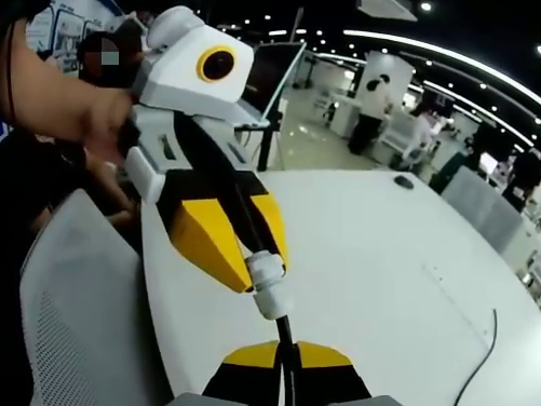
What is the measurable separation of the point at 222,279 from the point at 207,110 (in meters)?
0.117

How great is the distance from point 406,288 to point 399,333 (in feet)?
0.384

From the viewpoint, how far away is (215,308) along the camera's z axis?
0.296m

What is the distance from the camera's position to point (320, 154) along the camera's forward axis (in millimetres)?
3040

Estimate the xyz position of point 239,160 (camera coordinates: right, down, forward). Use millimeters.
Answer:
(-20, -27, 142)

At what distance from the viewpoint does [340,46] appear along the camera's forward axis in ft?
15.497

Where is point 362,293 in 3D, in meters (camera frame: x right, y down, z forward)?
(0.165, 0.159, 0.363)

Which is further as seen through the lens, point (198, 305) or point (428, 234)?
point (428, 234)

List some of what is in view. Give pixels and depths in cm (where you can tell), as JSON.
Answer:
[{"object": "mesh chair", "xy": [85, 319]}, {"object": "gland", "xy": [270, 282], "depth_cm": 9.8}, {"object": "cable", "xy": [285, 344]}]

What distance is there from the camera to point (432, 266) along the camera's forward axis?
0.462 m

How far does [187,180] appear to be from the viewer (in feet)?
0.343

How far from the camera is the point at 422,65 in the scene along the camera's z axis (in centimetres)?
392.0

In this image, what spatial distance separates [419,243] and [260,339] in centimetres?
50.7

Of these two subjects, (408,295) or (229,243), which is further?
(408,295)

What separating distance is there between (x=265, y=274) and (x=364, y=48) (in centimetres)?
630.8

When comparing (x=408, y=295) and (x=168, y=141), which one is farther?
(x=408, y=295)

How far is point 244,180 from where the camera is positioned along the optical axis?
130mm

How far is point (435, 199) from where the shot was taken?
84.9 cm
